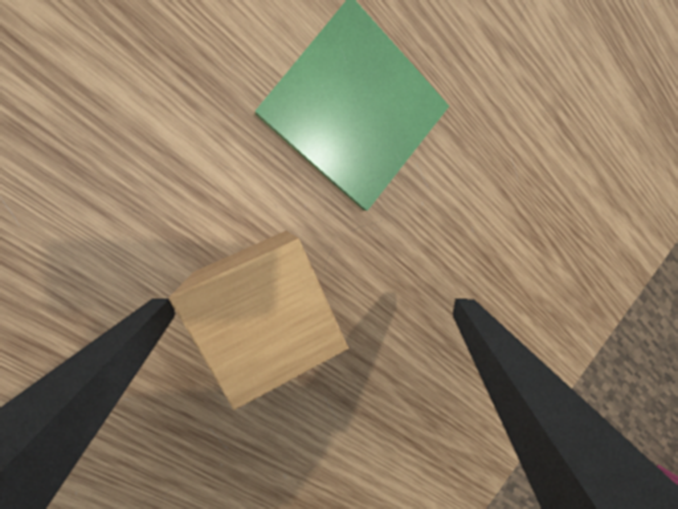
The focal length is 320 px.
Operator: Please report the distance between the lens and the tile at pixel (x=354, y=105). A rough figure will do.
Robot: 148 mm
Operator: i need the depth for the block at pixel (x=258, y=317)
A rough figure will do.
Robot: 110 mm
Operator: Are the camera and pixel (x=239, y=204) more than 300 mm apart? Yes or no?
Robot: no
Operator: Kindly provide the distance between the tile at pixel (x=354, y=105) and pixel (x=107, y=190). A rough figure will do.
Robot: 111 mm
Operator: Determine whether pixel (x=99, y=20) is positioned at a distance of less than 300 mm from the camera. Yes or no?
Robot: yes
Operator: Need depth of pixel (x=236, y=62) from the camera. A rough figure will do.
Robot: 138 mm
Operator: Find the depth of pixel (x=424, y=37). A rough figure will do.
Robot: 158 mm
